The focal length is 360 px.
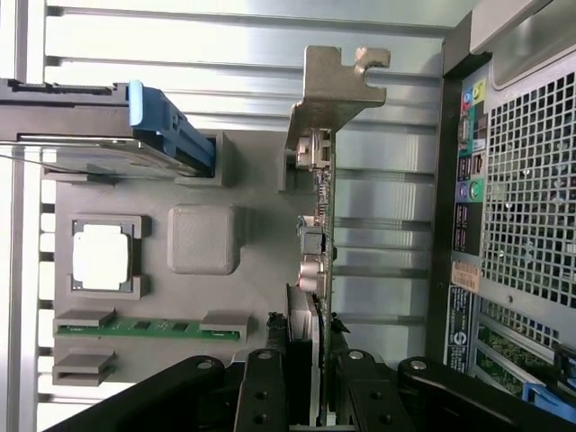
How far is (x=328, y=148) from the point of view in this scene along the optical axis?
0.133 meters

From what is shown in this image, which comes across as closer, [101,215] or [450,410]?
[450,410]

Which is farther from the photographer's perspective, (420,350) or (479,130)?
(420,350)

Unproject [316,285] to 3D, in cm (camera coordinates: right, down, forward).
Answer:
(1.1, 2.6, 14.0)

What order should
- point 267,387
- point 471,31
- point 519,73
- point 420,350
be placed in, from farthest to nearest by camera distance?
point 420,350 → point 471,31 → point 519,73 → point 267,387

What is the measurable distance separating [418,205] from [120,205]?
0.241 meters

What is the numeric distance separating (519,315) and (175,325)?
234 mm

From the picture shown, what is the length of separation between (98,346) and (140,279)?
0.229ft

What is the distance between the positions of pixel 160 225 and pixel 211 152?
0.084 meters

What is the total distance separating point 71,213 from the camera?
0.282 m

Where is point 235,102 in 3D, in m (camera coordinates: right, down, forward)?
(-0.042, -0.097, 0.289)

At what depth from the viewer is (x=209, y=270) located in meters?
0.145

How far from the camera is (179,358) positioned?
0.943 feet

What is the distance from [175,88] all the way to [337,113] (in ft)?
0.717

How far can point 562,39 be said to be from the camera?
17.8 centimetres

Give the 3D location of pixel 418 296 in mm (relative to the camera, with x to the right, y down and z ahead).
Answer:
(109, 63, 293)

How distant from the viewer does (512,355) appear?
0.213 meters

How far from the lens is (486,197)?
9.15 inches

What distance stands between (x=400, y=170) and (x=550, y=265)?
0.453ft

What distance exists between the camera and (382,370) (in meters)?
0.098

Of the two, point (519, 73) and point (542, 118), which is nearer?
point (542, 118)

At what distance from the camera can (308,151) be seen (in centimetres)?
13.9

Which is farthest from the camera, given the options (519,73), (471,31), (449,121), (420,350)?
(420,350)
